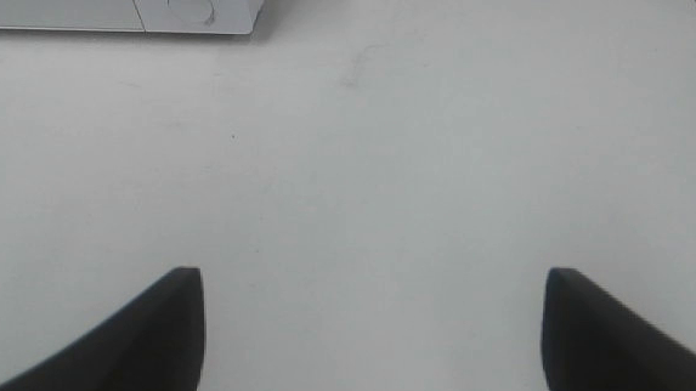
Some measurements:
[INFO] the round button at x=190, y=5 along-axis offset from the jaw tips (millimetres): 406
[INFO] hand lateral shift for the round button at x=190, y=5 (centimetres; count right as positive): -14.2
